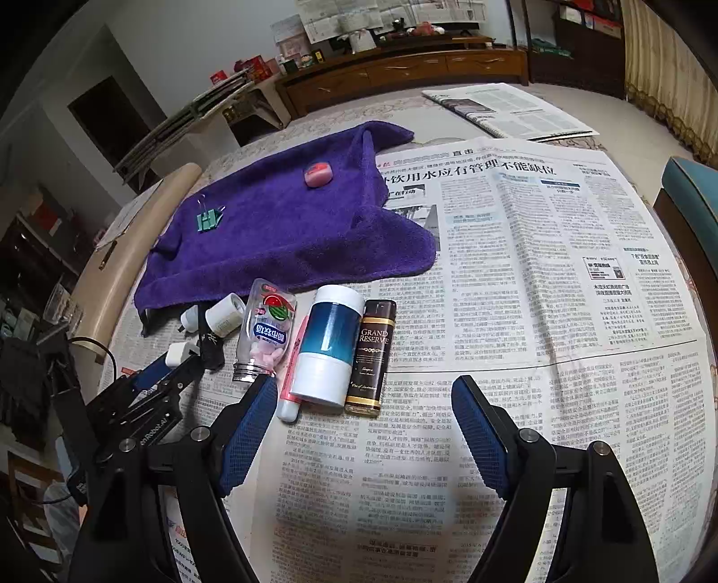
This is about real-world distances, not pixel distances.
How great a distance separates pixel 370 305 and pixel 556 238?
0.161 meters

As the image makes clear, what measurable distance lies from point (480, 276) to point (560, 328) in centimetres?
6.9

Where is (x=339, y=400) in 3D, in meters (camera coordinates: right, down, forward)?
(-0.014, 0.054, 0.152)

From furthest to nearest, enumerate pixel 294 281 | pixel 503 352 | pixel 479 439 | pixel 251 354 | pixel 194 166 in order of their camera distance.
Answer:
pixel 194 166 > pixel 294 281 > pixel 251 354 > pixel 503 352 > pixel 479 439

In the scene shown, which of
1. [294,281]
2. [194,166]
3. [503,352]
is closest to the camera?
[503,352]

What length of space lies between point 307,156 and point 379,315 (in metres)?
0.262

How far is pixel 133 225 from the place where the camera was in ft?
1.410

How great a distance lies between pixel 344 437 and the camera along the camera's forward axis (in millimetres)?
160

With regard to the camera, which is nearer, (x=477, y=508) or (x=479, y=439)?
(x=479, y=439)

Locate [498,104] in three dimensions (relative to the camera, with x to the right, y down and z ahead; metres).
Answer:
(0.218, -0.329, 0.320)

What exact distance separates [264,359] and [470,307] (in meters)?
0.145

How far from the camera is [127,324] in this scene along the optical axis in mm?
315

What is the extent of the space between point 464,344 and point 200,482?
0.521 ft

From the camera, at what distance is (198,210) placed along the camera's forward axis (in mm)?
368

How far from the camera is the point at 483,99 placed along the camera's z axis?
34.0cm

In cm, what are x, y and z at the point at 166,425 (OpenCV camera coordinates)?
(-13.7, 8.2, 14.2)

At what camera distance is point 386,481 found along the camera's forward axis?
0.139m

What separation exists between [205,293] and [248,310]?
0.291 feet

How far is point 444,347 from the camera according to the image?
6.71 inches

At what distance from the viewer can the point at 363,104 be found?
4.883 ft

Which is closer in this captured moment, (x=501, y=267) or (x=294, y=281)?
(x=501, y=267)

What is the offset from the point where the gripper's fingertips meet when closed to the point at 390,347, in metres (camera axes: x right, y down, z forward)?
(0.016, -0.009, 0.052)

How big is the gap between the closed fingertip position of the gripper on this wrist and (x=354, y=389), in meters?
0.038

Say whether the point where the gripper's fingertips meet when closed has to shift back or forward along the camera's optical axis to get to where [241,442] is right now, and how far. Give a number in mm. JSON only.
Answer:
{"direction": "back", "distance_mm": 54}

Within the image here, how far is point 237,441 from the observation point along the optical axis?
2.87 inches

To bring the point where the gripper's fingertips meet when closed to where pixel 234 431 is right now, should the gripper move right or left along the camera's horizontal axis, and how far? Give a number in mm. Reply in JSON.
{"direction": "left", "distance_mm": 42}
